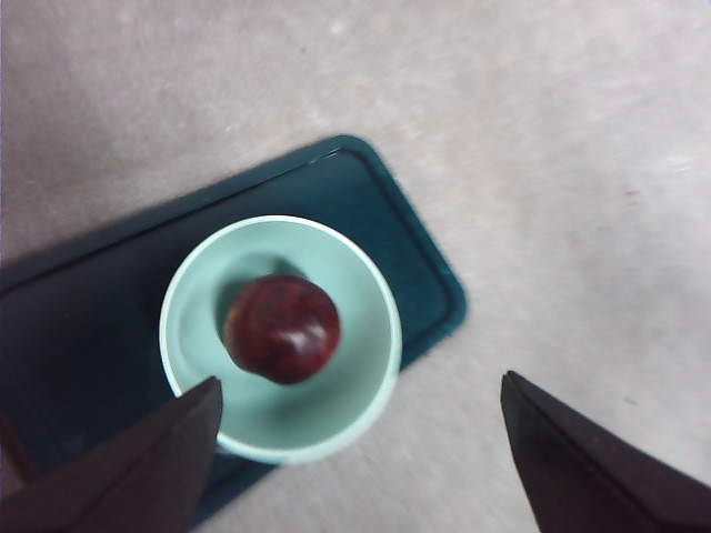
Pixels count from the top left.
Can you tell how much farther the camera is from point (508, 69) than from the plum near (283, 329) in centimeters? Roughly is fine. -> around 21 cm
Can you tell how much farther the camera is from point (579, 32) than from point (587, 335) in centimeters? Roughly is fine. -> around 12 cm
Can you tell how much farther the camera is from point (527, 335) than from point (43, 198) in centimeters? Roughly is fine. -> around 10 cm
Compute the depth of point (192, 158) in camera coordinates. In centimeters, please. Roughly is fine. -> around 33 cm
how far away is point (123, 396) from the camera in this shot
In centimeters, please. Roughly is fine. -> around 27 cm
